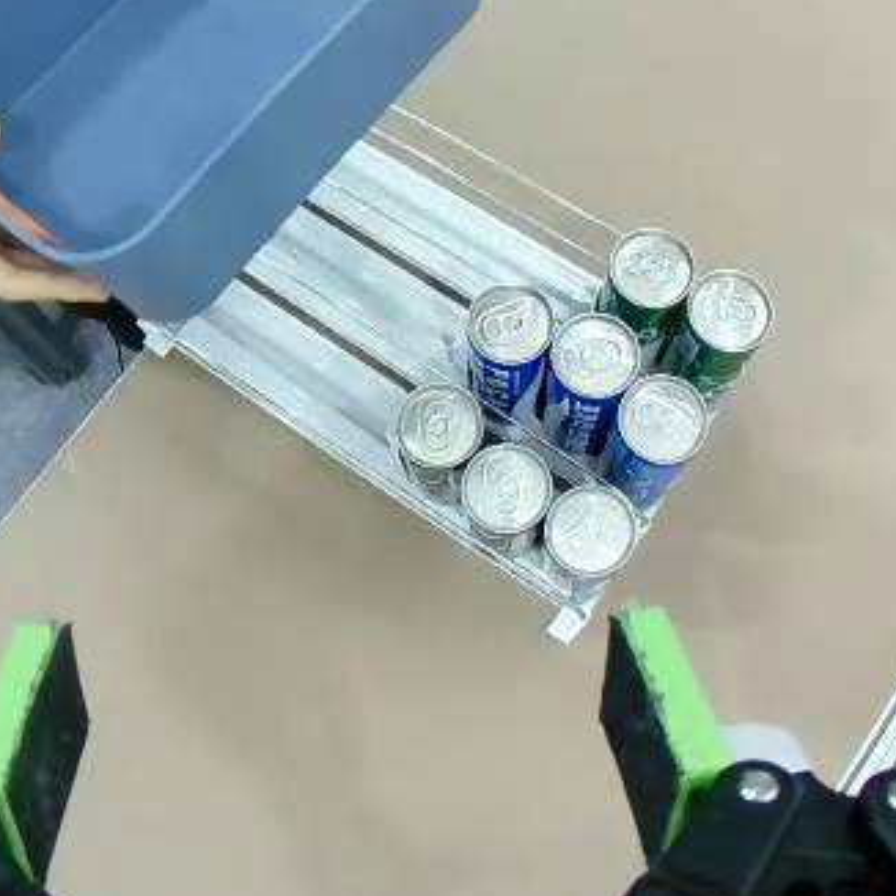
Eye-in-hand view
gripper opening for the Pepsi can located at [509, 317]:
44 mm
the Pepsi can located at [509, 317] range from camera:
568 mm
